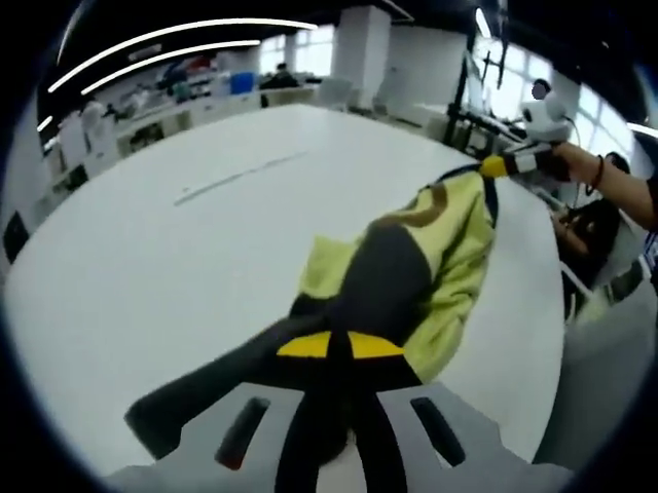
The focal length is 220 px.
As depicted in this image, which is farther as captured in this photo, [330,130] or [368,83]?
[368,83]

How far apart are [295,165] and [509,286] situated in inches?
15.49

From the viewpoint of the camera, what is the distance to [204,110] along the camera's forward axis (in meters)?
1.497

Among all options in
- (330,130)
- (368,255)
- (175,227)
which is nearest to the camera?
(368,255)

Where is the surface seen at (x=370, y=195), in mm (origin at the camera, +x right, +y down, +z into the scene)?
(50, -69, 323)

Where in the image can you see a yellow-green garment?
[452, 257]

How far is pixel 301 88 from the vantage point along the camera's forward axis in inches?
85.42

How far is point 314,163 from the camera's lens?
39.3 centimetres

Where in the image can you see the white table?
[144,257]

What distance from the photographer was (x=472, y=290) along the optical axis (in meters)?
0.175

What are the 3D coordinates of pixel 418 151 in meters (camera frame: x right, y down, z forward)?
(0.218, -0.240, 0.520)

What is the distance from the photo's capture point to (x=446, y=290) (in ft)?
0.561

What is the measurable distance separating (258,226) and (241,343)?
145mm

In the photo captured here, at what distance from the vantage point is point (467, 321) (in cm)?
17.5

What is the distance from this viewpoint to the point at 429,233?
19.0cm

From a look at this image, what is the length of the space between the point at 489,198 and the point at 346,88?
2.556m

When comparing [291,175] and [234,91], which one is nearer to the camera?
[291,175]

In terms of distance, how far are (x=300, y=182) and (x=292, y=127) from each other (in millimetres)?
360

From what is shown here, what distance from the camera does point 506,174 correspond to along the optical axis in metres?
0.232

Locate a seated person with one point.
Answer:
[607,226]
